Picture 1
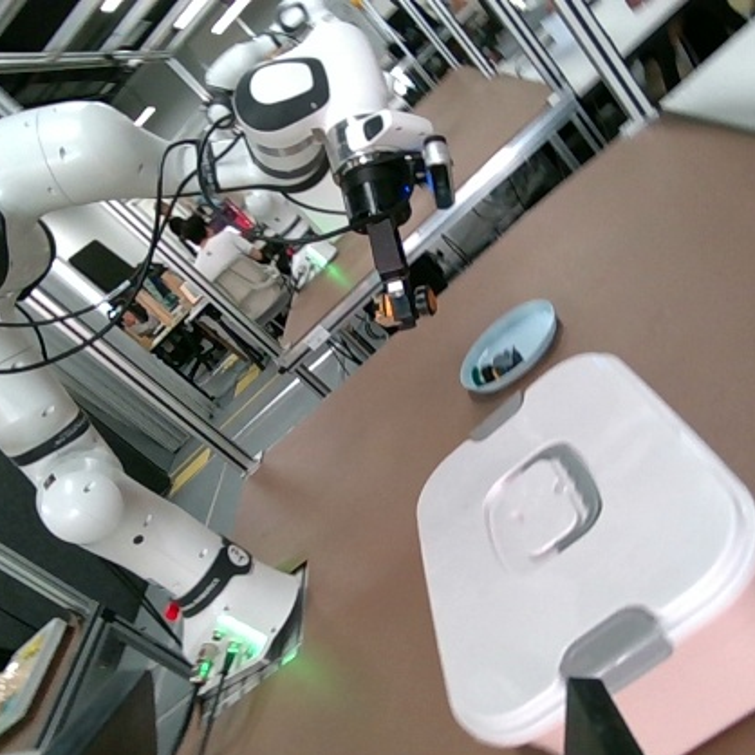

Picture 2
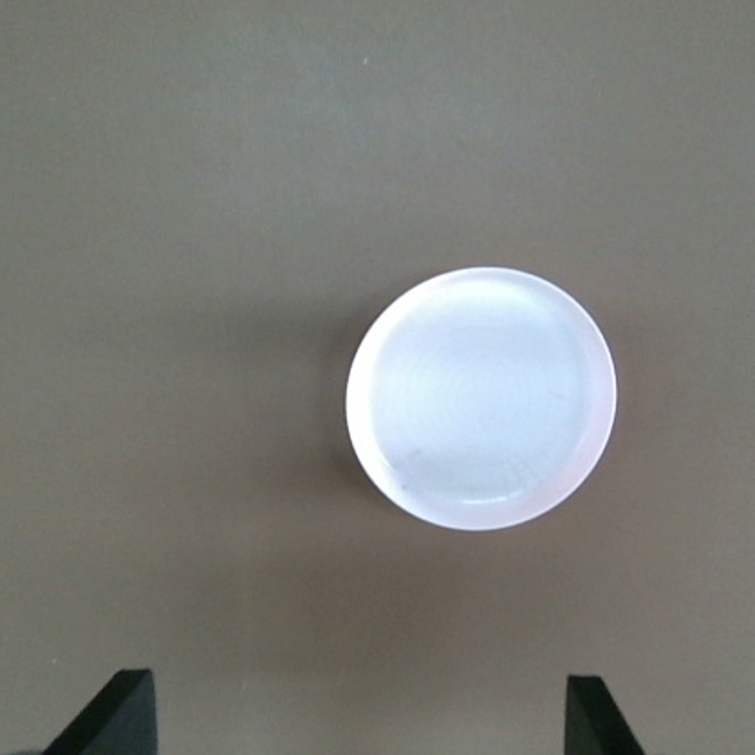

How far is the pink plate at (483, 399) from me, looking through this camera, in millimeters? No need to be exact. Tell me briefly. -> Looks like 494 millimeters.
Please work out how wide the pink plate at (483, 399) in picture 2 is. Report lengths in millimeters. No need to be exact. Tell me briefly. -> Approximately 187 millimeters.
